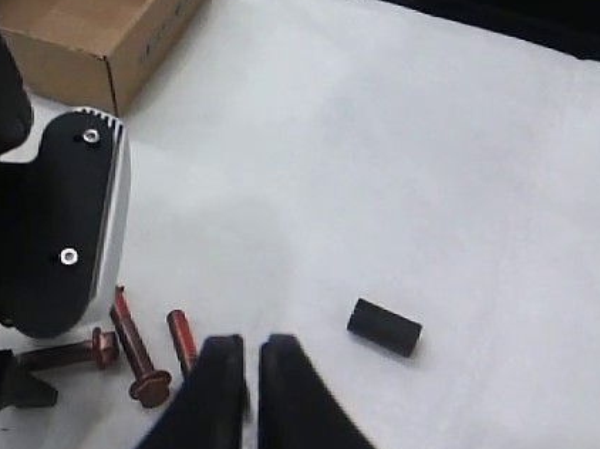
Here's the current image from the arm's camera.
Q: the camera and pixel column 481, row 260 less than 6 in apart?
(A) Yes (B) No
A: B
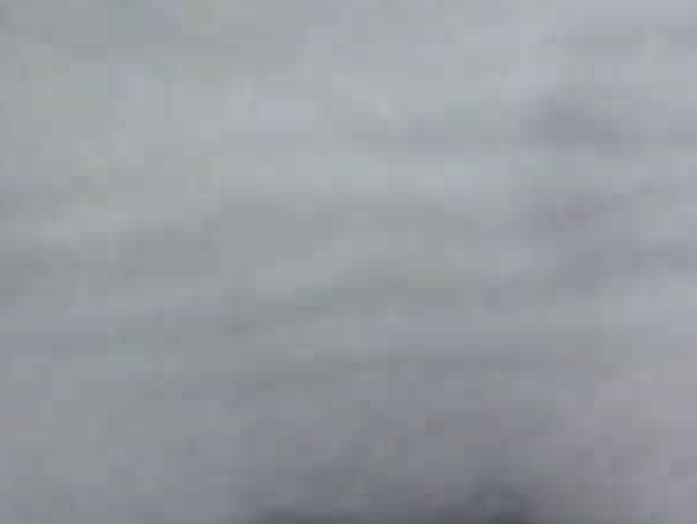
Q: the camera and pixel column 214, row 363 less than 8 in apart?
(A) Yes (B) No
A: A
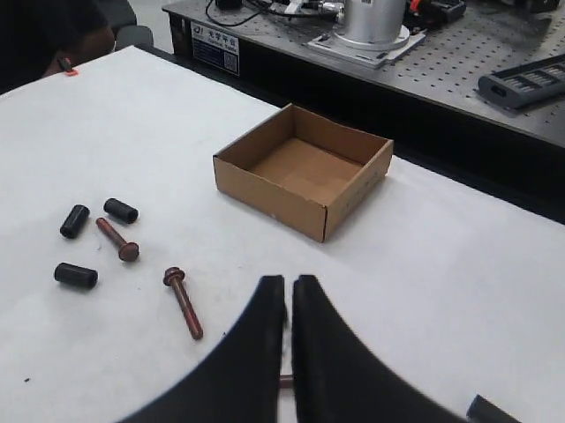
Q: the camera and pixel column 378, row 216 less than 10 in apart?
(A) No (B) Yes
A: A
